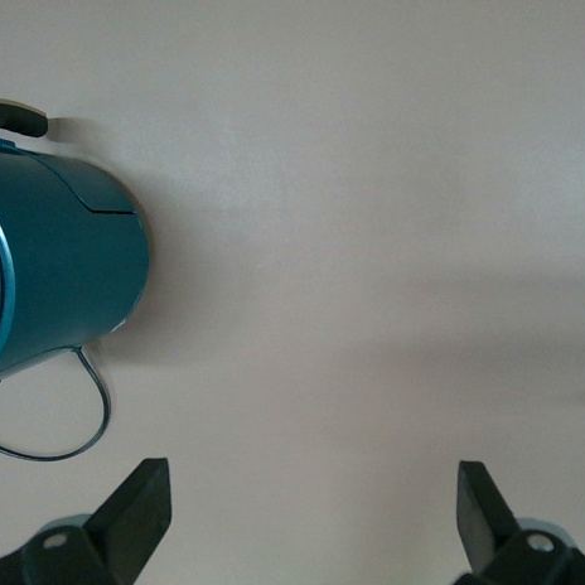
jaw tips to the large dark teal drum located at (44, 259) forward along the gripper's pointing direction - 24.4 centimeters
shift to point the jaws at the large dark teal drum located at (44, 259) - 23.8 centimeters left, then 8.2 centimeters up
